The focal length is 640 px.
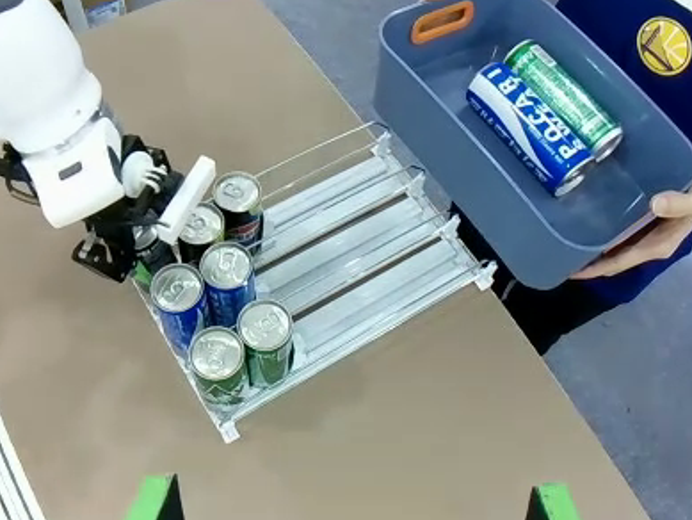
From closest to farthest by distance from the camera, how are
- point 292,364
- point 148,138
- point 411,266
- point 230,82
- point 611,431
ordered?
point 292,364
point 411,266
point 148,138
point 230,82
point 611,431

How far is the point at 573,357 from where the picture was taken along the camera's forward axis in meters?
1.761

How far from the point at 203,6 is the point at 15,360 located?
0.631 m

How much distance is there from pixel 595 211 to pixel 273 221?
0.391m

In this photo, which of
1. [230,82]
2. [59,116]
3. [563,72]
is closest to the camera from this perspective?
[59,116]

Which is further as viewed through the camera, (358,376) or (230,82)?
(230,82)

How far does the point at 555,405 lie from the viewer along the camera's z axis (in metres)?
0.722

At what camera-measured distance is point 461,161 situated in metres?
0.562

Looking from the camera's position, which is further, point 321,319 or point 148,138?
point 148,138

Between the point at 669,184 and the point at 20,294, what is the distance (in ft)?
2.432

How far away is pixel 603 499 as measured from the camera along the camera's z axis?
0.672 metres

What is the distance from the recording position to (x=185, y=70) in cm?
91.1

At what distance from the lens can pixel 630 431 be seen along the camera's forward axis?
1.679 metres

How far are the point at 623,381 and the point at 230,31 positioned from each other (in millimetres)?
1453

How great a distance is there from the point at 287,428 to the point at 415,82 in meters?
0.386

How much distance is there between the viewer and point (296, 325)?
0.735m

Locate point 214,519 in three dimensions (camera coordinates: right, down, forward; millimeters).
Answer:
(-140, 272, 629)

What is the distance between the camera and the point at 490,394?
2.367 ft

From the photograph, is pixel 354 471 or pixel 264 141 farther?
pixel 264 141

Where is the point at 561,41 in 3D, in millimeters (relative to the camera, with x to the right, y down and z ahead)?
(216, -224, 600)

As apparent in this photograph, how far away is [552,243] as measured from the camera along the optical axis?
1.658ft

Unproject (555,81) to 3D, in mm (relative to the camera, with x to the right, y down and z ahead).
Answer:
(201, -175, 582)

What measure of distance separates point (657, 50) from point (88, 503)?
77.4 cm
